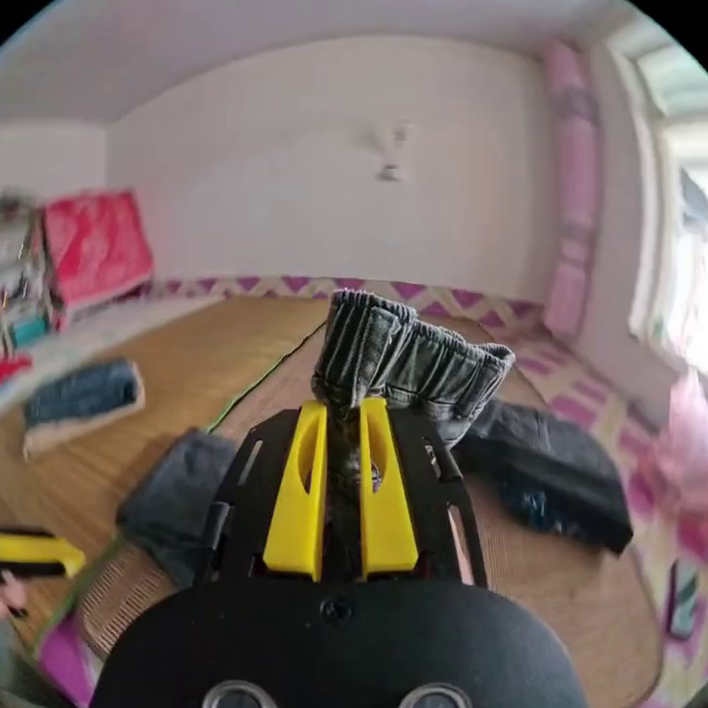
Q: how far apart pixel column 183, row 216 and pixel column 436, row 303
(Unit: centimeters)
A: 189.9 centimeters
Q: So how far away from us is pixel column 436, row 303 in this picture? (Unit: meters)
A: 1.648 meters
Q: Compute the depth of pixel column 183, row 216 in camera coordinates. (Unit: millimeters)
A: 1728 millimeters
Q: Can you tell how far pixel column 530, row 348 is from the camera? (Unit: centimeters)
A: 122.7 centimeters
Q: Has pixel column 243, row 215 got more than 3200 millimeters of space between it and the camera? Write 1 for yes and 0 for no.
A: 0
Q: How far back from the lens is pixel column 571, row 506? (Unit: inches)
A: 12.7 inches
